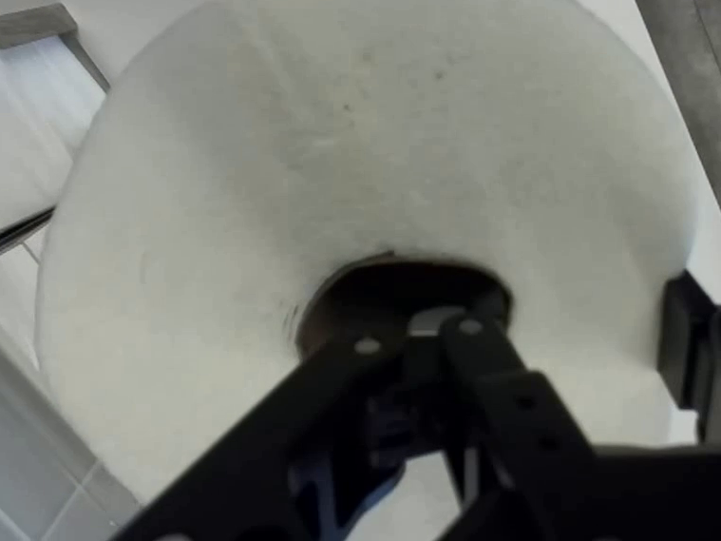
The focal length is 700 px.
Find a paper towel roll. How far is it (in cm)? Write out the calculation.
Location: (404, 109)
Edge pixels: (45, 253), (693, 179)
Span in the image = sqrt((693 - 45)**2 + (253 - 179)**2) = 652 px
True span ~ 13.3 cm
Distance = focal length * true span / span in the image = 700 * 13.3 / 652 = 14.3 cm
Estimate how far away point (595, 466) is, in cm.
8.3
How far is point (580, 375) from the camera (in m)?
0.154
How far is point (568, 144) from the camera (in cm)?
14.0
